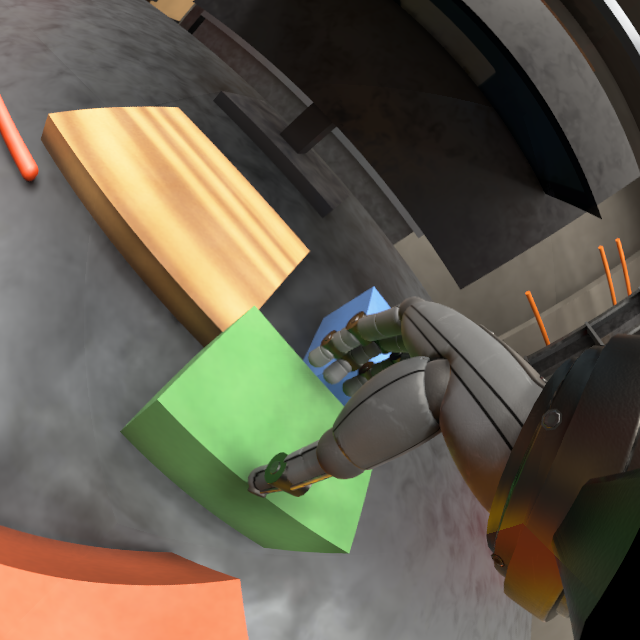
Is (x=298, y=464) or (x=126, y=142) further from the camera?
(x=126, y=142)

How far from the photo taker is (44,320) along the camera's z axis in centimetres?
13.4

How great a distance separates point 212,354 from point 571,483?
140mm

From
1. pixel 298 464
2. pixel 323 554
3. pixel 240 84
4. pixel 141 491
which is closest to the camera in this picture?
pixel 298 464

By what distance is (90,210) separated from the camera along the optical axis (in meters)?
0.187

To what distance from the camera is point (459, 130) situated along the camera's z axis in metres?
0.445

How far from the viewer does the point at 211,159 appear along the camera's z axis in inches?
12.13

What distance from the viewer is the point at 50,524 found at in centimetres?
8.5

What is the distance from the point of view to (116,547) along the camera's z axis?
106mm

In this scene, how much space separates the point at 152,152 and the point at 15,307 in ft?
0.650

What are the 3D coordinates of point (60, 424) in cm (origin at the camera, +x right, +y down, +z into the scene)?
(-14.8, 6.0, 11.9)

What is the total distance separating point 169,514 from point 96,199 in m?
0.235

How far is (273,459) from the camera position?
0.110 metres

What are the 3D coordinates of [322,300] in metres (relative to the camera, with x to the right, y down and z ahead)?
(0.003, -0.026, 0.404)

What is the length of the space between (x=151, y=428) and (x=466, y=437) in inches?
5.26

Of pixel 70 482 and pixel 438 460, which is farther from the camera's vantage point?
pixel 438 460

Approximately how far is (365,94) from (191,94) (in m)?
0.329

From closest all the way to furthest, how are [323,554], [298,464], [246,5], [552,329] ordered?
[298,464] < [323,554] < [246,5] < [552,329]

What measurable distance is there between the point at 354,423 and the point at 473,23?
477mm

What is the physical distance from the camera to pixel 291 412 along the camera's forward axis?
158 millimetres

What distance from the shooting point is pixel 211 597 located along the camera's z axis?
7.4cm

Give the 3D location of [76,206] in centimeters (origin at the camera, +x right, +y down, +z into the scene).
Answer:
(-20.2, -9.4, 18.0)
